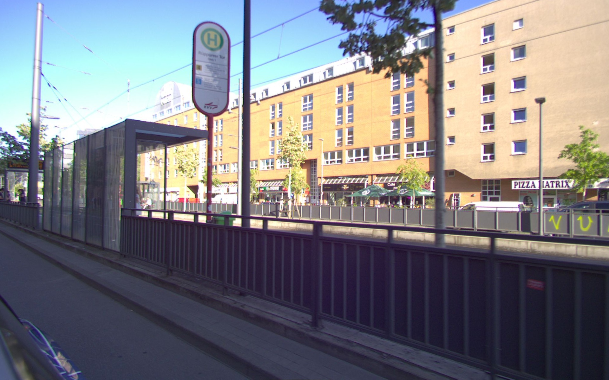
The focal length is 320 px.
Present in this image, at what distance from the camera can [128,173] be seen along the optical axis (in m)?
6.21

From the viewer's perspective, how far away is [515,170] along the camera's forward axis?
90.8 feet

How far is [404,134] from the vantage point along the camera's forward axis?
3527cm

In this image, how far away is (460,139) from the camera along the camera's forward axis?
101 ft

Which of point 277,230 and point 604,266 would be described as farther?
point 277,230

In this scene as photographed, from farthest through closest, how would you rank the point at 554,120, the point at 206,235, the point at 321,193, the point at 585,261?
the point at 321,193
the point at 554,120
the point at 206,235
the point at 585,261

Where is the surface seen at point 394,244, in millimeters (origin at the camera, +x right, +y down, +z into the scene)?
(3213, 1855, 10763)

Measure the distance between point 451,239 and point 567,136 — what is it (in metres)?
23.2

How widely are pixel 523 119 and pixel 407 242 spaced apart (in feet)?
79.3

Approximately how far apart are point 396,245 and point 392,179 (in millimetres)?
26791

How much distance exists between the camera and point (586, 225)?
396 inches

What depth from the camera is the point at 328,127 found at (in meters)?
42.2

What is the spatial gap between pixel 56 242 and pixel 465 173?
31.4 metres

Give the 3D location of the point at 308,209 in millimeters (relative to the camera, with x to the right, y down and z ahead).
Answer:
(481, 1144, 18174)

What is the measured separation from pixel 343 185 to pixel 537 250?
3088 centimetres

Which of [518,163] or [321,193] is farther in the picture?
[321,193]

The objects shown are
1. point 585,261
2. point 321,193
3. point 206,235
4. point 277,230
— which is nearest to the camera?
point 585,261

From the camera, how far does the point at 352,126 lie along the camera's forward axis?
39.7 metres

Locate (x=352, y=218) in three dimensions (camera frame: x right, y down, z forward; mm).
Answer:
(2667, 1431, 16080)

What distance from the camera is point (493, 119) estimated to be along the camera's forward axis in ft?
95.3

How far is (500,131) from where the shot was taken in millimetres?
28495

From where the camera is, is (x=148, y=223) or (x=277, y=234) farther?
(x=277, y=234)

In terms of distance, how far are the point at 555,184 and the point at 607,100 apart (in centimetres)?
690
